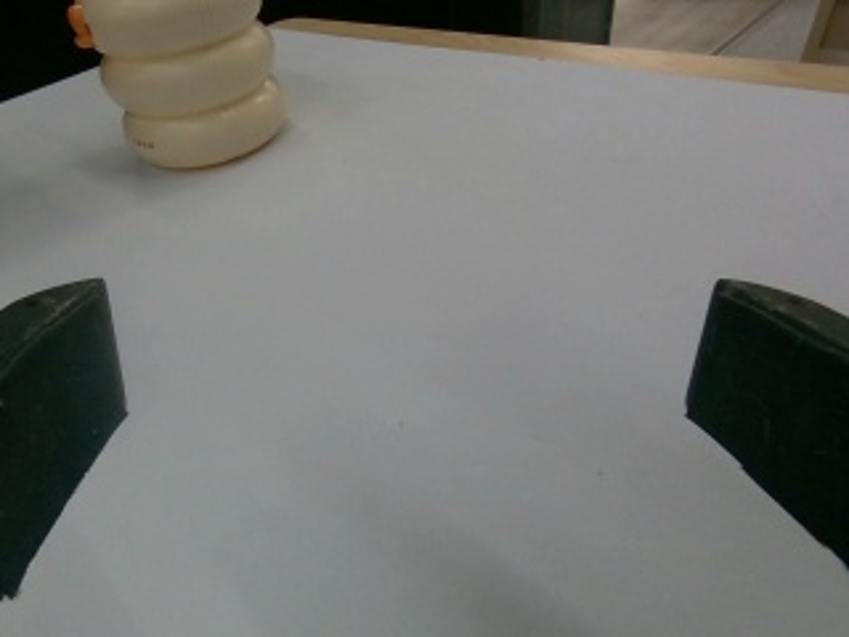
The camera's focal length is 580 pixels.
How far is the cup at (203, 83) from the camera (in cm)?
32.4
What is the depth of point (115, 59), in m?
0.311
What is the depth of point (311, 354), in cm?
21.1
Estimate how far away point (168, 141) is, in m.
0.327
